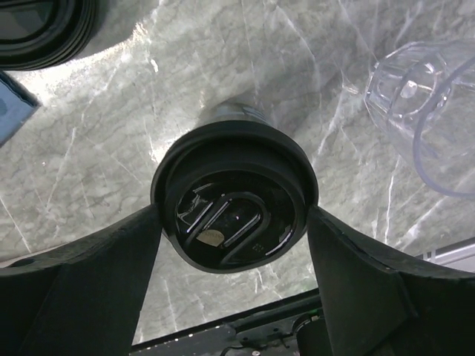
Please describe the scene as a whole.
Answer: The scene is a grey surface with pale, marble-like veining, viewed from above, with two dark gripper fingers reaching in from the bottom towards a glossy black rounded object in the centre. A transparent cup-like container is on the right, while a round black item with layered edges and a small part of a blue object are on the left. Another black object runs along the bottom of the view, partly hidden by the fingers.
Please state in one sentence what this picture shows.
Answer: The picture shows a glossy black rounded object between two dark gripper fingers, above a grey marble-patterned surface with other items around it.
